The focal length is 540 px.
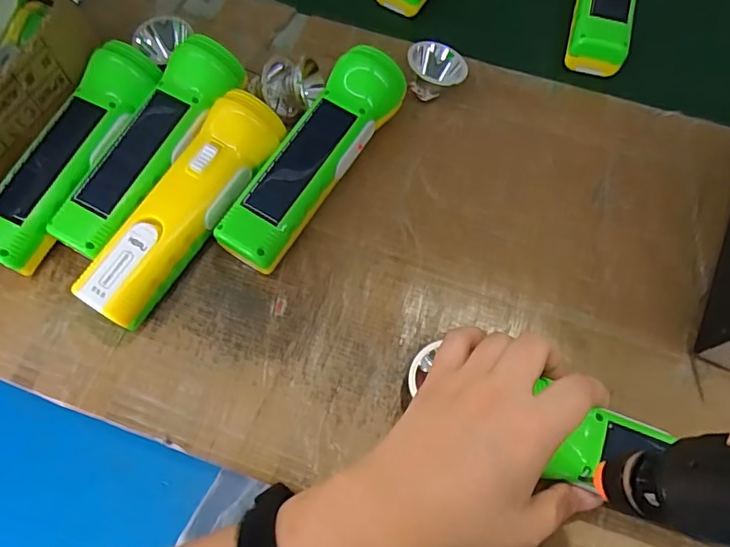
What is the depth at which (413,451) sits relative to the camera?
25.0 cm

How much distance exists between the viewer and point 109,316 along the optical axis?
31.3 centimetres

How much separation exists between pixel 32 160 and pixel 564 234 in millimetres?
354

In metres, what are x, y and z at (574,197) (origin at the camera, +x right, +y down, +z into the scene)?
(0.145, -0.052, 0.373)

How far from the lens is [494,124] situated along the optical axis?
1.306 ft

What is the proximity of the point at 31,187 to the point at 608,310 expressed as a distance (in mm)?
383

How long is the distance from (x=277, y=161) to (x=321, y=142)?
31mm

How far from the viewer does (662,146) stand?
0.389 metres

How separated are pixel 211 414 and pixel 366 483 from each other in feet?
0.394

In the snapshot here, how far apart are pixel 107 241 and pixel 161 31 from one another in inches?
6.75

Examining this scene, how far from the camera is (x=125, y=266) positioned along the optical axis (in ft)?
1.053

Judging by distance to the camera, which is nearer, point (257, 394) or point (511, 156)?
point (257, 394)

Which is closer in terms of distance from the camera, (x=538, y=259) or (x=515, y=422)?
(x=515, y=422)

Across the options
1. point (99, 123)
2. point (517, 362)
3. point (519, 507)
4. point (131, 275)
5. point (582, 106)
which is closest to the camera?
point (519, 507)

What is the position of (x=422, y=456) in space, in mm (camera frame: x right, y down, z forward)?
(26, 84, 248)

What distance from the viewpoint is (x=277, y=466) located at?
0.309 meters

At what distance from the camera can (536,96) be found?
408 millimetres

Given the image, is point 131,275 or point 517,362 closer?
point 517,362

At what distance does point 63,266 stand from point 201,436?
153 millimetres

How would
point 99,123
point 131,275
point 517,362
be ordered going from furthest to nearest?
point 99,123
point 131,275
point 517,362

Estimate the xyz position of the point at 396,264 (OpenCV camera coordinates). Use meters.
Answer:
(0.021, -0.006, 0.358)

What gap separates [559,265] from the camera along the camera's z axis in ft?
1.166

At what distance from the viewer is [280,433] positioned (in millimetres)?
317
